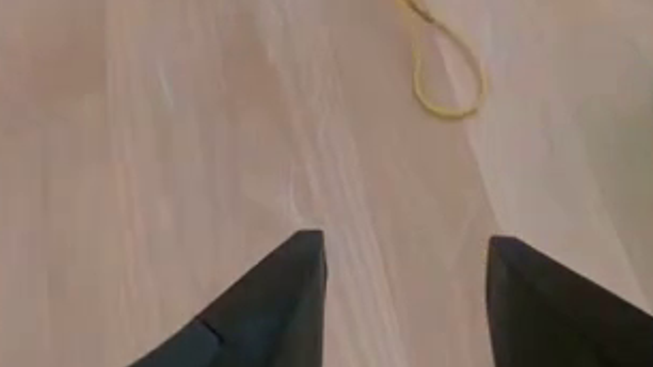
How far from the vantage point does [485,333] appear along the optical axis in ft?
0.812

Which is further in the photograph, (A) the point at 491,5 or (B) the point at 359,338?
(A) the point at 491,5

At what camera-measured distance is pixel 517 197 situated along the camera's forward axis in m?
0.272

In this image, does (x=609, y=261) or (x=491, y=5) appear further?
(x=491, y=5)

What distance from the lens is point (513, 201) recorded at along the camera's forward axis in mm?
271

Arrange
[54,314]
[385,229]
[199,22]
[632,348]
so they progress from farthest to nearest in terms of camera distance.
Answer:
[199,22], [385,229], [54,314], [632,348]

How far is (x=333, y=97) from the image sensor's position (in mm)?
286

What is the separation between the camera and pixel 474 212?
0.268 m

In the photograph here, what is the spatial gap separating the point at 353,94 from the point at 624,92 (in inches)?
4.77

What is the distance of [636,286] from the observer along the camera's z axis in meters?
0.260

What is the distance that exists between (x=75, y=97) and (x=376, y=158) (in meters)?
0.122

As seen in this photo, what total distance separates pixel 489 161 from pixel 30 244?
0.176 meters

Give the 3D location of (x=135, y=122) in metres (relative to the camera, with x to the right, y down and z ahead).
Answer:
(-0.075, -0.024, 0.273)

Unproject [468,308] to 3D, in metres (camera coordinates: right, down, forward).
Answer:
(0.051, 0.045, 0.251)

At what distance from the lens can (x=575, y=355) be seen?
0.075 meters

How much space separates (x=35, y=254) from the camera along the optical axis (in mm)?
247

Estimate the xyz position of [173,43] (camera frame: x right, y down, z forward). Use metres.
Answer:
(-0.064, -0.059, 0.291)

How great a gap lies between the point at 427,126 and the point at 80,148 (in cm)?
13.7

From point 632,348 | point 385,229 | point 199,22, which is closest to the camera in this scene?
point 632,348

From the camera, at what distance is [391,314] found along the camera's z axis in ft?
0.813

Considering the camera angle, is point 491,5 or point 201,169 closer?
point 201,169

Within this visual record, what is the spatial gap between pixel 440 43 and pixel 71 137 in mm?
159

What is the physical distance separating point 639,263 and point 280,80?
0.524 feet
